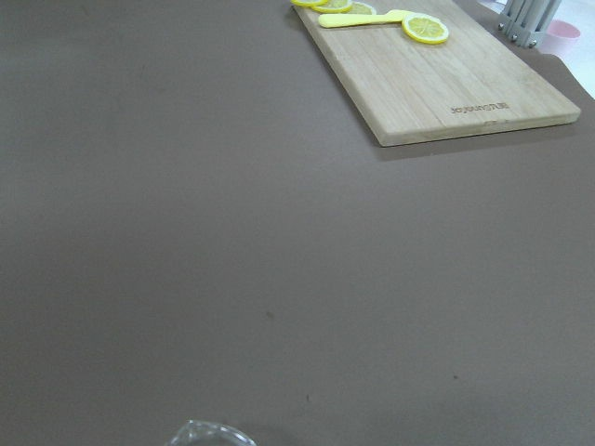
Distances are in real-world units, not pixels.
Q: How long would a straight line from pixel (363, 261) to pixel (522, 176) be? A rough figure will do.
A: They're about 20cm apart.
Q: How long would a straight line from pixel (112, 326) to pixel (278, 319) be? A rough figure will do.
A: They're about 11cm apart.
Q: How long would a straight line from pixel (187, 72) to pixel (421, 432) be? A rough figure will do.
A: They're about 42cm apart.
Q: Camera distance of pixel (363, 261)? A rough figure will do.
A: 33cm, roughly.
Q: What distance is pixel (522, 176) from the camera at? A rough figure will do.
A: About 41cm.
